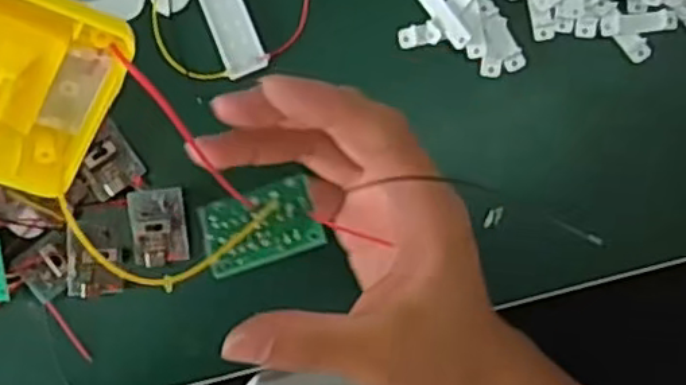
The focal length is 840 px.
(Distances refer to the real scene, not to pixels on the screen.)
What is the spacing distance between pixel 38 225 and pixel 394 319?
0.670 feet

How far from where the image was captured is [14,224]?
0.409 metres

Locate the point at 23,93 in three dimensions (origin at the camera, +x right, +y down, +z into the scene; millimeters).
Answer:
(-66, -20, 173)

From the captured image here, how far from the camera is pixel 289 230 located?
25.9 cm

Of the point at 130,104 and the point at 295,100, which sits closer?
the point at 295,100

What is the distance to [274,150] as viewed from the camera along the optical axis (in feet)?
1.046

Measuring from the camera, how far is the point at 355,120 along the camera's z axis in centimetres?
26.9

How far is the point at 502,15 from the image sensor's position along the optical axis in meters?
0.402

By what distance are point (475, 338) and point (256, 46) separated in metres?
0.180

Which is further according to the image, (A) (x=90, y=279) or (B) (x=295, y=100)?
(A) (x=90, y=279)

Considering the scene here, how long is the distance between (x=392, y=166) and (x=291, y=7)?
16.6 centimetres

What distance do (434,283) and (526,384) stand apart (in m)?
0.081

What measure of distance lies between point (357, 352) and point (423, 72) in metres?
0.167

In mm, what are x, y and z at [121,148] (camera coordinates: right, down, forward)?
(-108, -21, 411)

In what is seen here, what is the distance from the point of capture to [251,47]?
41.0 cm

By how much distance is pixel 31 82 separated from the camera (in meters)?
0.173

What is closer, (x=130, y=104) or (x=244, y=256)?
(x=244, y=256)

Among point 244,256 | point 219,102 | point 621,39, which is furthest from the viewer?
point 621,39

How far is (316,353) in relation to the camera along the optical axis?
28.2cm

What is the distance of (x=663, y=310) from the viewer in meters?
0.554

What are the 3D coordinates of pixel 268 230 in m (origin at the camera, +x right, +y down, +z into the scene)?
(-0.023, 0.012, 0.261)

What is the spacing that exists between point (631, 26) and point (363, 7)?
0.128 m

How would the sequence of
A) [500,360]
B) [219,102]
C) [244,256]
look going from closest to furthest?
[244,256] < [219,102] < [500,360]
